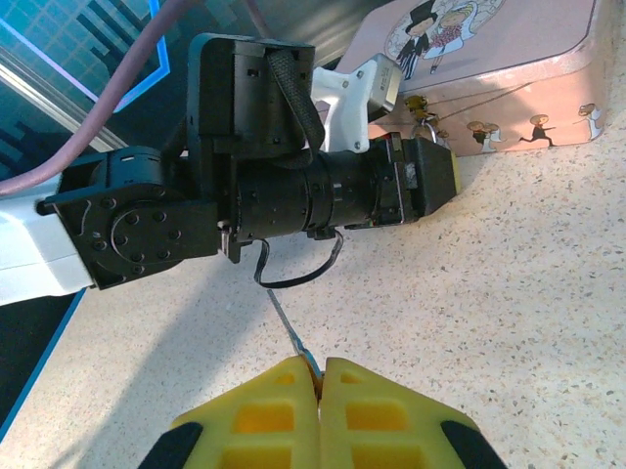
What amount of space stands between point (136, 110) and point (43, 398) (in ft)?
1.90

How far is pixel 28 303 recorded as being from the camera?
2.416 ft

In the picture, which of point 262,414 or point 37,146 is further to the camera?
point 37,146

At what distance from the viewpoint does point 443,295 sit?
0.29m

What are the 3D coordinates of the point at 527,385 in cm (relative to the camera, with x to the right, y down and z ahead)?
(12.9, 8.9, 23.0)

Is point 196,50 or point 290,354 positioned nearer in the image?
point 196,50

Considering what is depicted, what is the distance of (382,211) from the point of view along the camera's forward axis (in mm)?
279

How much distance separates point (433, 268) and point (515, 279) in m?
0.06

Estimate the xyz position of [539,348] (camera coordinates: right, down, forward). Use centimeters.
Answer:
(14.1, 6.9, 23.7)

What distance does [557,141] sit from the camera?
1.010 feet

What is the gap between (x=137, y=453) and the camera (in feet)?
1.32

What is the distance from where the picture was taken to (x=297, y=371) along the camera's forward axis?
0.08 metres

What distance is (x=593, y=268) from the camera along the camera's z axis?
244 mm

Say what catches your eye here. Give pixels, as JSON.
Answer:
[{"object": "thin dark-grey key", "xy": [291, 333]}]

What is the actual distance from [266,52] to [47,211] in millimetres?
134

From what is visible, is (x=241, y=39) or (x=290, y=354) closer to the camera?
(x=241, y=39)

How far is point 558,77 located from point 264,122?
0.704 feet

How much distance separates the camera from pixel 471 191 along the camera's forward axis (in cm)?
33.3
